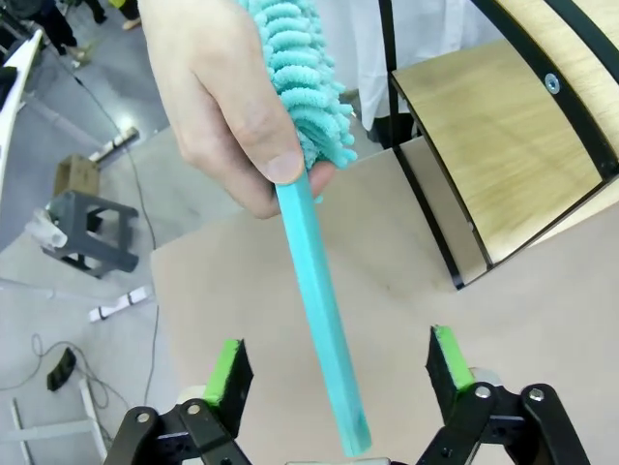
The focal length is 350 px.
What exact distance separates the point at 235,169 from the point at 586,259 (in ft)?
1.471

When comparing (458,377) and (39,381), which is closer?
(458,377)

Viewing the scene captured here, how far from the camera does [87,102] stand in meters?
2.118

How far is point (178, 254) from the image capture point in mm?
496

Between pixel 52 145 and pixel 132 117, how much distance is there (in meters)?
0.962

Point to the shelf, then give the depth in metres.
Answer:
[504, 145], 0.262 metres

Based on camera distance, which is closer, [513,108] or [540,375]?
[513,108]

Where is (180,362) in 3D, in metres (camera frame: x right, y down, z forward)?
(-0.189, 0.176, 0.453)

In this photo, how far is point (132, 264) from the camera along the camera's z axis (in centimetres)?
157.5

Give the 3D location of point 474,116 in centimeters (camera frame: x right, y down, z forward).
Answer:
(14.1, -10.7, 27.5)

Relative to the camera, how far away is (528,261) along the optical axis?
0.380 m

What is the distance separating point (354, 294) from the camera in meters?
0.423

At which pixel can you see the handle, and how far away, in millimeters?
[314,280], 134 millimeters

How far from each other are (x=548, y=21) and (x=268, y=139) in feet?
0.387

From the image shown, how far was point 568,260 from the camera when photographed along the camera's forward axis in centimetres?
36.6

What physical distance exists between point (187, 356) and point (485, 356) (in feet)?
1.283

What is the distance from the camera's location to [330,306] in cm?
13.6

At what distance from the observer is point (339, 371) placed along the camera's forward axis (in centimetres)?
13.4

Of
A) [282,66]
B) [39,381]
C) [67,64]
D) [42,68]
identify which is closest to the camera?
[282,66]
